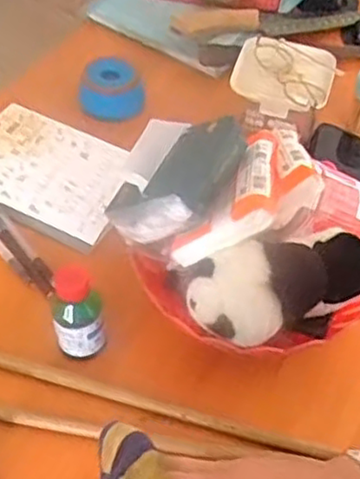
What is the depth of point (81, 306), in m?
0.571
